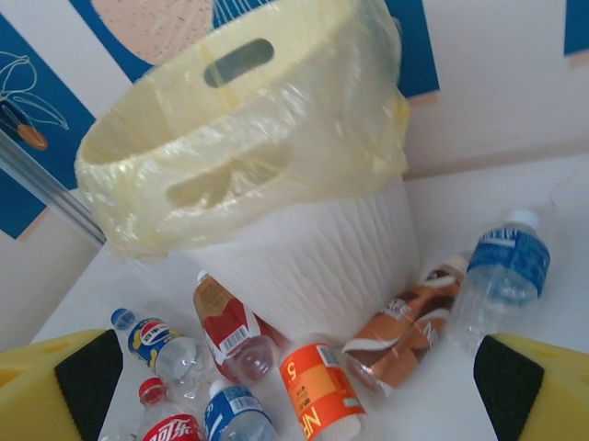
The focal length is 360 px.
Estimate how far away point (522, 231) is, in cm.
33.9
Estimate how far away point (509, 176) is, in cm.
46.3
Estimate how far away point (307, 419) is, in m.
0.310
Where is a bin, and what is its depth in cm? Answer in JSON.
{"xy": [276, 183], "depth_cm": 22.9}
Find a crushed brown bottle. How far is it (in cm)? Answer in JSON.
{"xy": [405, 335], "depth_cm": 32.4}
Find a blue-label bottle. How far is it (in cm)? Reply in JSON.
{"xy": [507, 266], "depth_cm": 32.0}
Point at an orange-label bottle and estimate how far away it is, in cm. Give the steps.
Pixel: (317, 386)
Opposite edges: (297, 348), (334, 422)
Apparent span = sqrt((334 - 297)^2 + (422 - 348)^2) = 83 px
True span ≈ 7.4 cm
Depth = focal length * true span / apparent span = 360 * 7.4 / 83 = 32.1 cm
